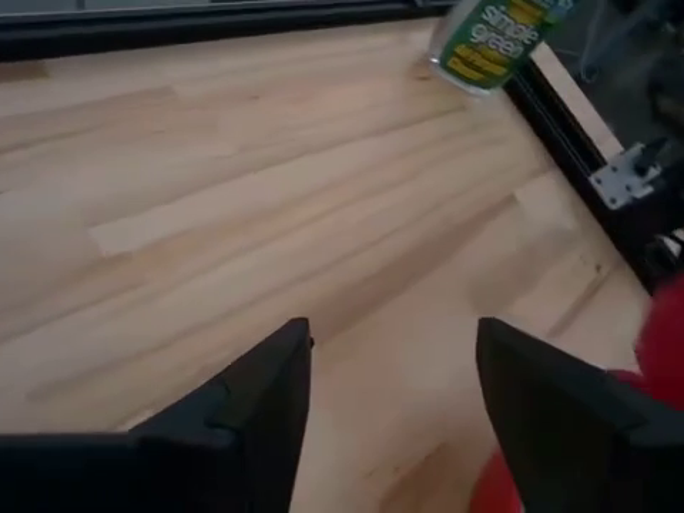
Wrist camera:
Query: Tell me by how much pixel (594, 34) is farther from the camera than pixel (305, 214).
Result: around 2.659 metres
Query: Of pixel (168, 195) and pixel (604, 438), which one is farther from the camera?
Result: pixel (168, 195)
Query: how far is it pixel (604, 438) to pixel (168, 195)
Result: around 0.327 metres
Query: What's the distance to pixel (666, 29) from the camera position?
Result: around 2.948 metres
Query: How far into the scene is pixel (334, 177), counting from the camera?
Result: around 0.415 metres
Query: What's the z-distance of pixel (312, 237) from the camera?
Result: around 0.378 metres
